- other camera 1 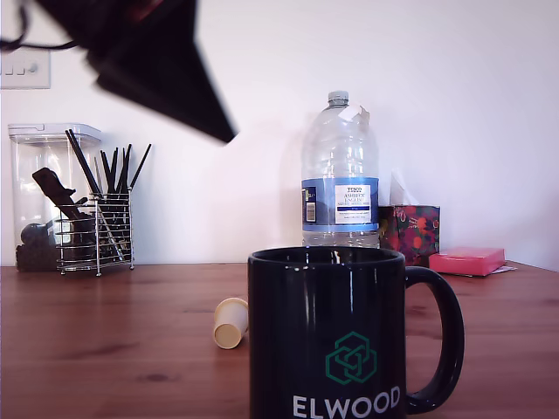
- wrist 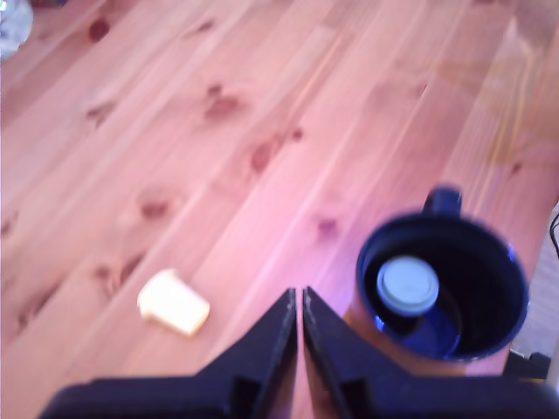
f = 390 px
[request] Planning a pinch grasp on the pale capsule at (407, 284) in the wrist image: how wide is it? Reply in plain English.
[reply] About 3.6 cm, judging by the image.
